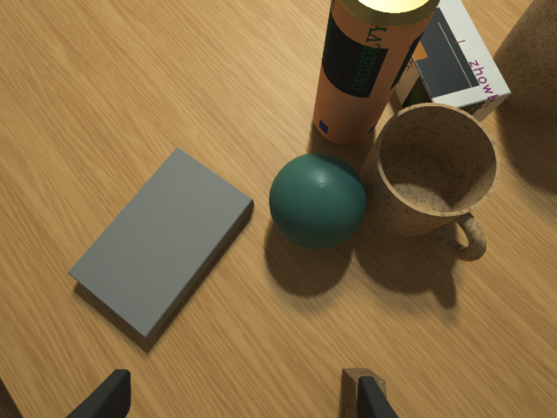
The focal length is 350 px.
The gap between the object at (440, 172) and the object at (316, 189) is 0.2 inches.
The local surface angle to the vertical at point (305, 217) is 52°.
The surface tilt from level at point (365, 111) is 90°.
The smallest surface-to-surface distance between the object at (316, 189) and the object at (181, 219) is 0.6 inches.
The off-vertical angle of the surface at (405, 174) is 90°.
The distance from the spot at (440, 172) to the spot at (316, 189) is 4.9 inches.
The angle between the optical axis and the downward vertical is 16°.
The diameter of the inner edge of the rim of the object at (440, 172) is 2.9 inches.
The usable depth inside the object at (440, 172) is 2.1 inches.
